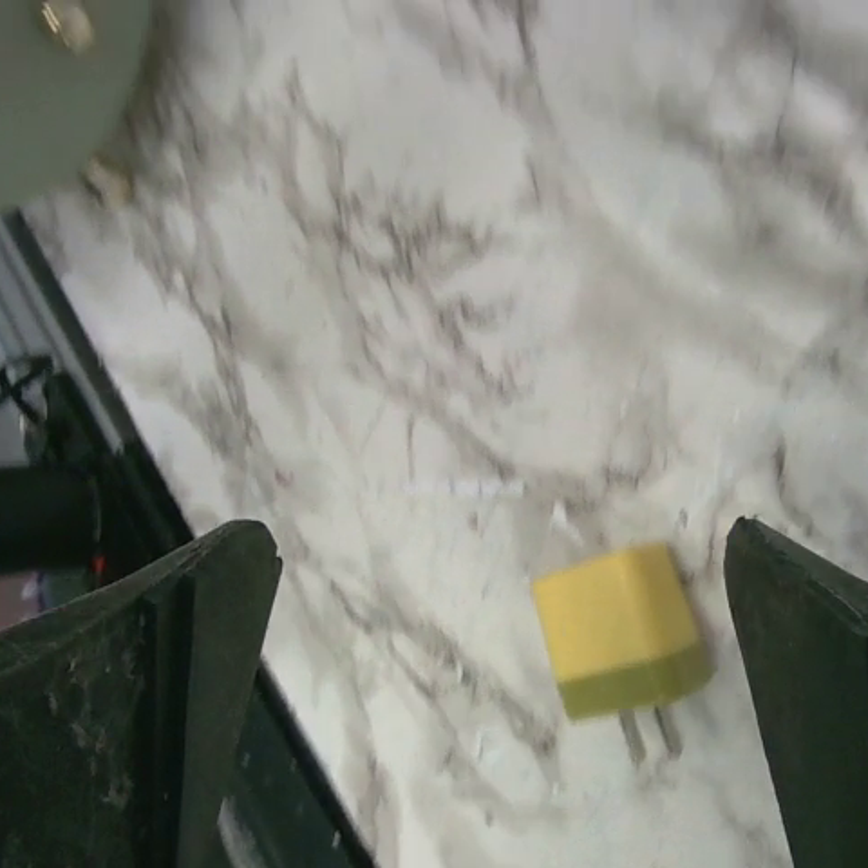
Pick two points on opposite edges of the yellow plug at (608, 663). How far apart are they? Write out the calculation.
True span ~ 4.4 cm
Opposite edges: (555, 680), (699, 635)
Apparent span = sqrt((699 - 555)**2 + (680 - 635)**2) = 151 px
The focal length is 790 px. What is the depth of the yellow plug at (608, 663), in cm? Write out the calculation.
Distance = focal length * true span / apparent span = 790 * 4.4 / 151 = 23.0 cm
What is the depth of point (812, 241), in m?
0.214
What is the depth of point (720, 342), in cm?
23.1
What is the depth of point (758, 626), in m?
0.128
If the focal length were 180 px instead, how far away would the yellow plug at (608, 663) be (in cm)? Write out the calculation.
Distance = focal length * true span / apparent span = 180 * 4.4 / 151 = 5.2 cm
